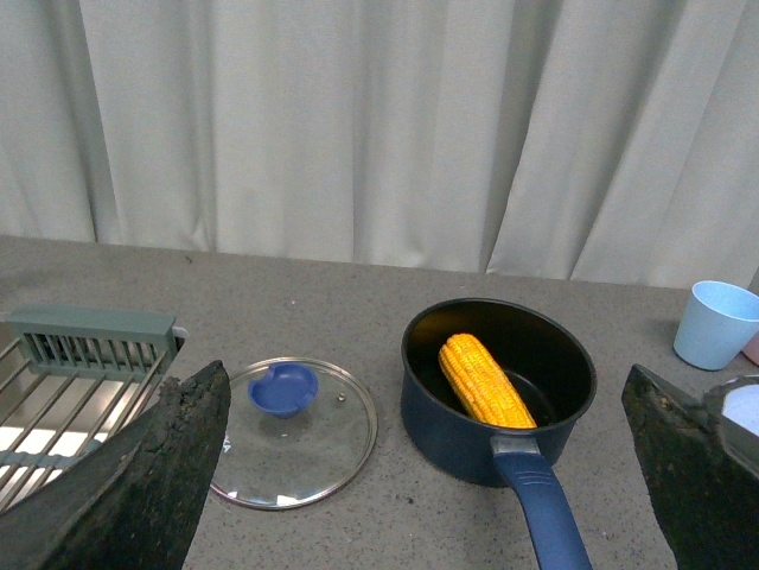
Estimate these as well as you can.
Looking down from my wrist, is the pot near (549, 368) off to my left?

no

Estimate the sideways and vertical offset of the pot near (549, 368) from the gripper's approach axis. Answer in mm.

Go 160 mm right and 233 mm down.

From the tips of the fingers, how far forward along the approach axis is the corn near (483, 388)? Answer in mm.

The corn near (483, 388) is 242 mm ahead.

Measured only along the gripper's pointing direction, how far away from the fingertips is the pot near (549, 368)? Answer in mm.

About 289 mm, forward only.

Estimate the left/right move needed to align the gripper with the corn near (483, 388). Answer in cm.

8.2 cm right, roughly.

